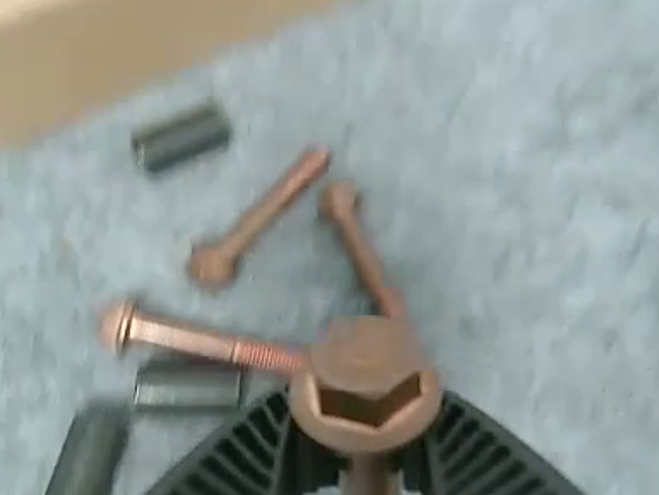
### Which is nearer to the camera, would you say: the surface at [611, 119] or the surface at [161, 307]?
The surface at [161, 307]

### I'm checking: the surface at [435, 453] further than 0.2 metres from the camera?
No

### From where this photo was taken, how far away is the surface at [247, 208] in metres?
Around 0.310 metres

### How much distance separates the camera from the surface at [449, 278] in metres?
Around 0.310 metres

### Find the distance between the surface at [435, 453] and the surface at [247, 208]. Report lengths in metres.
Around 0.214 metres

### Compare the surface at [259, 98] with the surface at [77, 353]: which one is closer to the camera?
The surface at [77, 353]

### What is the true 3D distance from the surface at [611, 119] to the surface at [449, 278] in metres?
Around 0.116 metres

